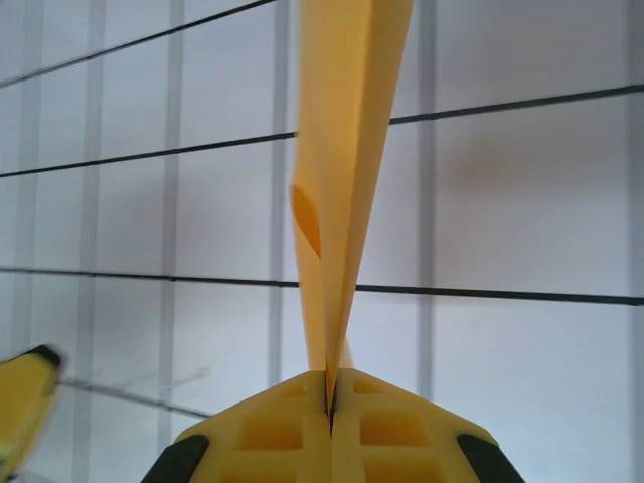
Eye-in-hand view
Input: Give me the range from the camera to the surface at (41, 299). Measure in mm. Number only.
Output: 382
Input: Find the distance between the surface at (625, 260) and the camera. Measure in mm. Number only.
Output: 186
Input: what depth is the surface at (409, 331) at
Measure in mm. Number only.
Output: 229
Input: Say how far the surface at (625, 260) is from the surface at (409, 331). Measure in mm. Number only.
Output: 111
